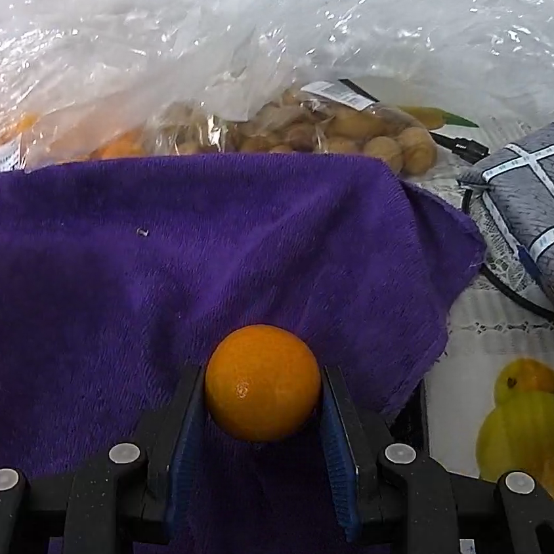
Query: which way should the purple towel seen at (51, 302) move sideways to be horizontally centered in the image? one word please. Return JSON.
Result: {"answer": "right"}
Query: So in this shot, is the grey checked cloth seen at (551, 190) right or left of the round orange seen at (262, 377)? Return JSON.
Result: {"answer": "right"}
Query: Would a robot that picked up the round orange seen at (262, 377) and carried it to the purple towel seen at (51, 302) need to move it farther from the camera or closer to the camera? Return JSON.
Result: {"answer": "farther"}
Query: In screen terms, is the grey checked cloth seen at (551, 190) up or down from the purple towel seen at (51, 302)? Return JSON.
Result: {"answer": "up"}
